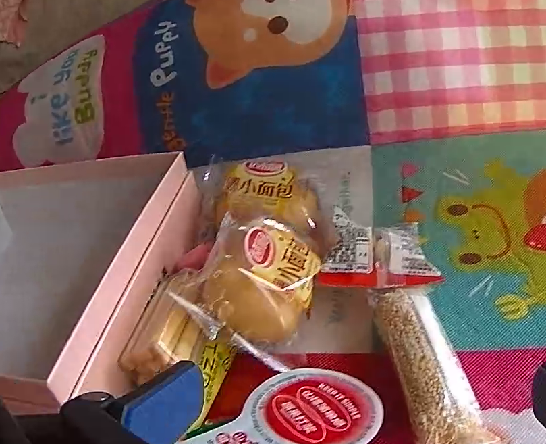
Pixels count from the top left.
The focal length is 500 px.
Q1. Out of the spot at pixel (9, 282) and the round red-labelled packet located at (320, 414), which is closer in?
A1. the round red-labelled packet located at (320, 414)

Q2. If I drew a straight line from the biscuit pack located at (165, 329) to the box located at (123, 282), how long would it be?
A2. approximately 3.4cm

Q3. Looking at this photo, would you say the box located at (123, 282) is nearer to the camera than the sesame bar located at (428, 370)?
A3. no

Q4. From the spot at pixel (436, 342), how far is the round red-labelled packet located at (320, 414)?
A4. approximately 6.9cm

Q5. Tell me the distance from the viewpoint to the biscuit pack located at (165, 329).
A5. approximately 24.6cm

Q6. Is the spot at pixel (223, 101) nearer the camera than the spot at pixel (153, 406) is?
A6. no

